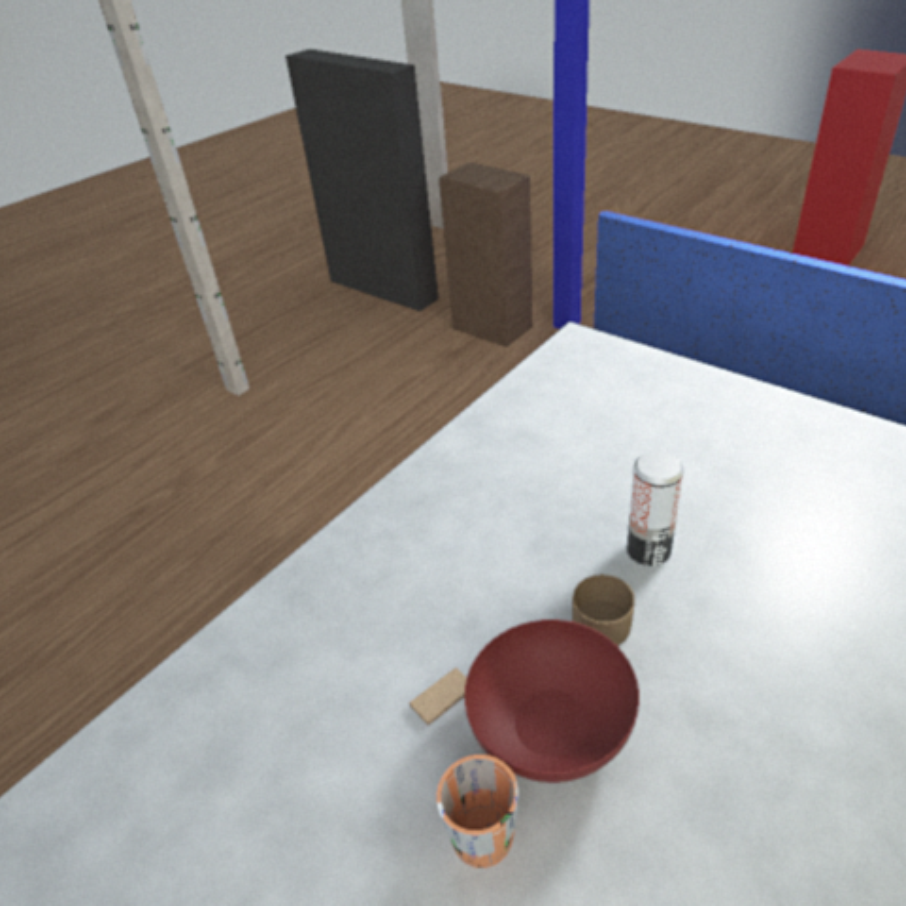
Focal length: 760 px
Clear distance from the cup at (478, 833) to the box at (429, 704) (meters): 0.089
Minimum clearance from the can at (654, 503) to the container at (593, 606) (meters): 0.063
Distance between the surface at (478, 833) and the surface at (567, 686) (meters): 0.199
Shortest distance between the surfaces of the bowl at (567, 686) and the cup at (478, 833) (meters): 0.010
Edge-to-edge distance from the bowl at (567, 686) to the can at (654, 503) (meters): 0.143
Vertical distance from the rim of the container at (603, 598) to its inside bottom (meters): 0.041
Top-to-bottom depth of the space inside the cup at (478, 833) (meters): 0.072
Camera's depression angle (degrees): 39
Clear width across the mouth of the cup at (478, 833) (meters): 0.058
